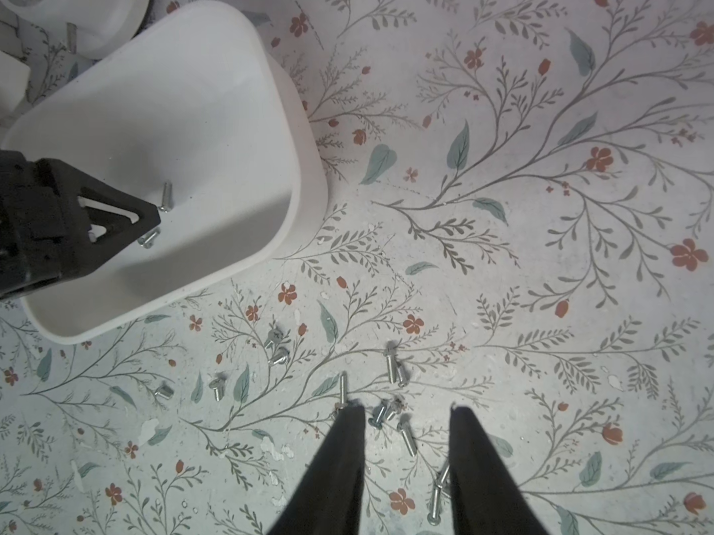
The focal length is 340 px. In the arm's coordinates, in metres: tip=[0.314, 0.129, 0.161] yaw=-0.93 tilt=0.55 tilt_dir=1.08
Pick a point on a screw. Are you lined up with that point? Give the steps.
Screw: at (404, 422)
Going straight down, the gripper lands at: (460, 318)
Error right in the image ≈ -0.041 m
Error up in the image ≈ -0.075 m
Image right, in the arm's axes = (cos(yaw), sin(yaw)) = (cos(-0.93), sin(-0.93)) = (0.598, -0.802)
Image up, in the arm's axes = (-sin(yaw), cos(yaw)) = (0.802, 0.598)
Move = error right * image right + error up * image up = -0.041 * (0.598, -0.802) + (-0.075) * (0.802, 0.598) = (-0.085, -0.012) m
Target = tip + move = (0.314, 0.129) + (-0.085, -0.012) = (0.229, 0.117) m
Length of the move = sqrt((-0.085)^2 + (-0.012)^2) = 0.086 m
Lined up (within 0.02 m)? 0.086 >= 0.02, so no
